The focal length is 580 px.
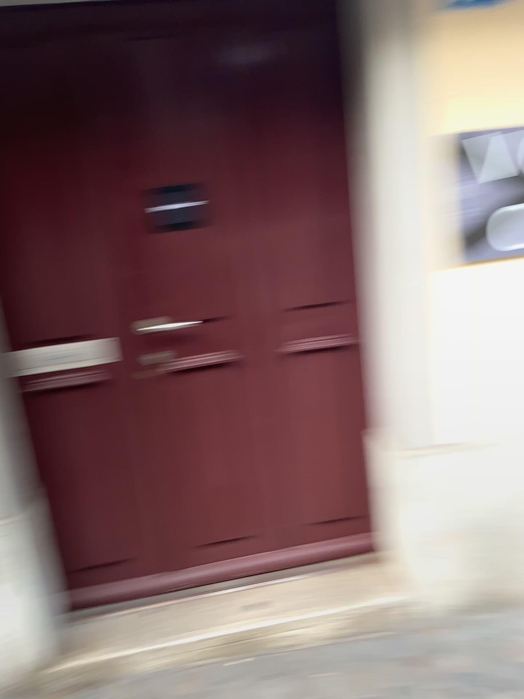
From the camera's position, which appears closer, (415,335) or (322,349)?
(415,335)

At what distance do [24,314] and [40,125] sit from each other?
1.87 feet

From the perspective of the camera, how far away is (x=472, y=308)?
1.86 meters

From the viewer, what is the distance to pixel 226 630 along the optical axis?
1906 mm

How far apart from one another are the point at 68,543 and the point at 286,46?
178 cm

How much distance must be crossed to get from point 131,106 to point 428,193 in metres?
0.94

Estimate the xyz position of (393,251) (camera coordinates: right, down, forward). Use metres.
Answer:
(0.40, -0.30, 1.79)

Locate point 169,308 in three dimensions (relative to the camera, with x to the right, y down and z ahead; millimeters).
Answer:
(-308, -128, 1911)

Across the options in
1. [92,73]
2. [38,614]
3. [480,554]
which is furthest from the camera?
[480,554]

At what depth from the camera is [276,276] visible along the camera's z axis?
6.41 ft

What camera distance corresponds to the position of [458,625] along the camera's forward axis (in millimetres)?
2006

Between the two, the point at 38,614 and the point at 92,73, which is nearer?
the point at 92,73

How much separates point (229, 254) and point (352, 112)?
576 millimetres

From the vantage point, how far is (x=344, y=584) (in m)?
2.02

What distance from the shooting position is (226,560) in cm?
213

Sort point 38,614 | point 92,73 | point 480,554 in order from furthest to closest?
point 480,554, point 38,614, point 92,73

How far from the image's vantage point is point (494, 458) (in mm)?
1949

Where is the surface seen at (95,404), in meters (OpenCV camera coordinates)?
(-0.55, 0.19, 1.93)

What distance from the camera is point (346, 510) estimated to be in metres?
2.19

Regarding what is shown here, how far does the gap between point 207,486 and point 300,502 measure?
13.9 inches

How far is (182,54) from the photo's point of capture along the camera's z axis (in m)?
1.75

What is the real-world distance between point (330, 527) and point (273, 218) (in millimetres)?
1152

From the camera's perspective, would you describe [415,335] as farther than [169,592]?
No
